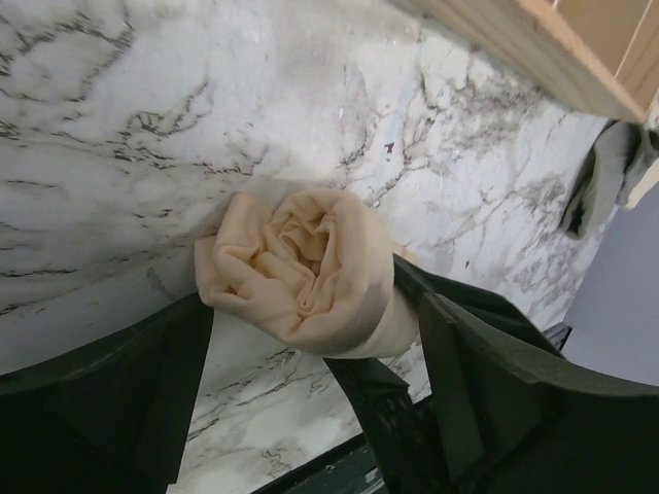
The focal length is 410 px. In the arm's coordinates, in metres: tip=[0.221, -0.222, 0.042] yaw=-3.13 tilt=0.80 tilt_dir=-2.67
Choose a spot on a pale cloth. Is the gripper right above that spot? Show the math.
Pale cloth: pixel (303, 270)
Going straight down, the gripper lands at: (263, 266)
Gap right in the image: about -0.004 m
Gap up in the image: about 0.015 m
Image right, in the arm's axes = (cos(yaw), sin(yaw)) = (cos(-3.13), sin(-3.13)) = (-1.000, -0.012)
Image up, in the arm's axes = (-sin(yaw), cos(yaw)) = (0.012, -1.000)
Move = gap right * image right + gap up * image up = -0.004 * (-1.000, -0.012) + 0.015 * (0.012, -1.000) = (0.004, -0.015) m
Goal = tip + move = (0.221, -0.222) + (0.004, -0.015) = (0.225, -0.237) m
Length of the move = sqrt(0.004^2 + (-0.015)^2) = 0.016 m
Lined up (within 0.02 m)? 0.016 < 0.02, so yes
